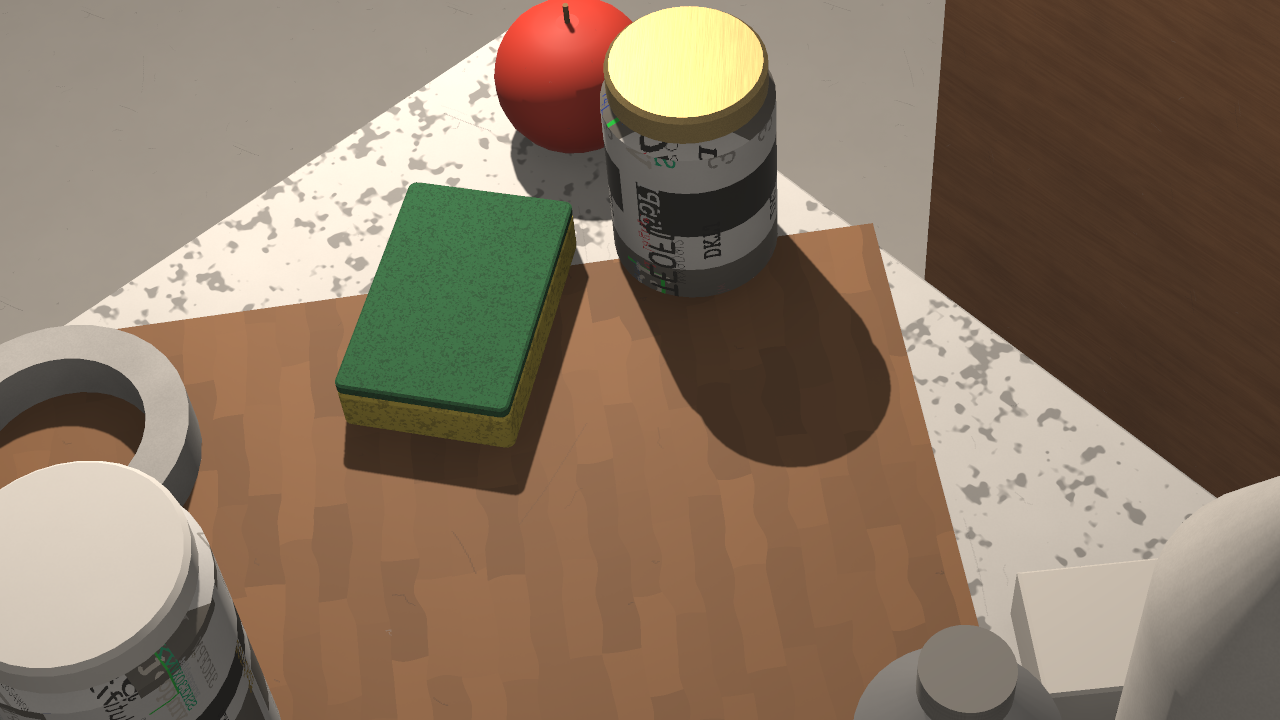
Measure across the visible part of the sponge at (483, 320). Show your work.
Physical size ~ 7.8 cm
Edges: (371, 285), (546, 340)
Apparent size = sqrt((546 - 371)**2 + (340 - 285)**2) = 183 px
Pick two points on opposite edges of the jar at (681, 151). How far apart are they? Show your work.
Physical size ~ 7.0 cm
Edges: (605, 154), (776, 149)
Apparent size = sqrt((776 - 605)**2 + (154 - 149)**2) = 171 px
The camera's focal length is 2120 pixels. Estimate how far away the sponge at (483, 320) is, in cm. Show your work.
Depth = focal length * physical size / apparent size = 2120 * 7.8 / 183 = 90.4 cm
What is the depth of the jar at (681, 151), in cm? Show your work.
Depth = focal length * physical size / apparent size = 2120 * 7.0 / 171 = 86.8 cm
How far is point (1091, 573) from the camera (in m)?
0.791
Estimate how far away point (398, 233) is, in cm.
91.8
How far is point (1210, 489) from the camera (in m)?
1.432
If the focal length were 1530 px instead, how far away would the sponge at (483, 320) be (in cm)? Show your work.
Depth = focal length * physical size / apparent size = 1530 * 7.8 / 183 = 65.2 cm
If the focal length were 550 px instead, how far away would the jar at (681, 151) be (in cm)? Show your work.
Depth = focal length * physical size / apparent size = 550 * 7.0 / 171 = 22.5 cm
